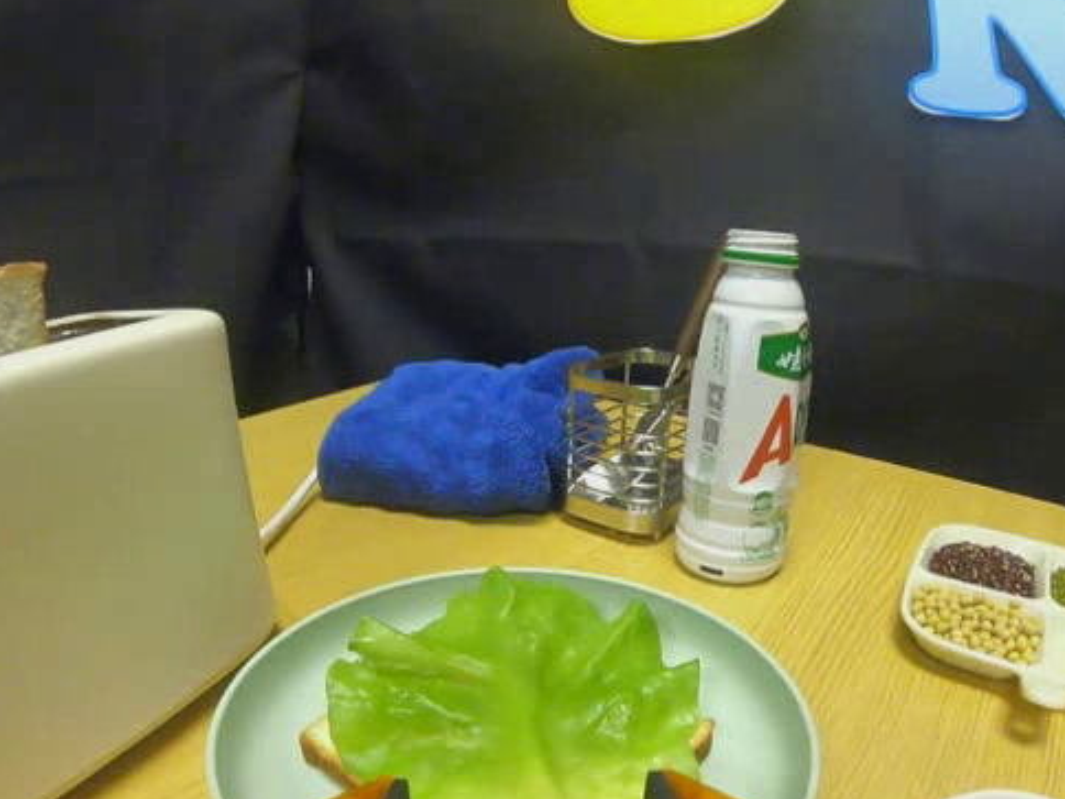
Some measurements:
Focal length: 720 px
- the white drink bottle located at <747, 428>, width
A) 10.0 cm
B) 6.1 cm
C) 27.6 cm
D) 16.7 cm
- B
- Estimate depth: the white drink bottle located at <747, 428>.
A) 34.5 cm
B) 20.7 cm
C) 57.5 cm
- A
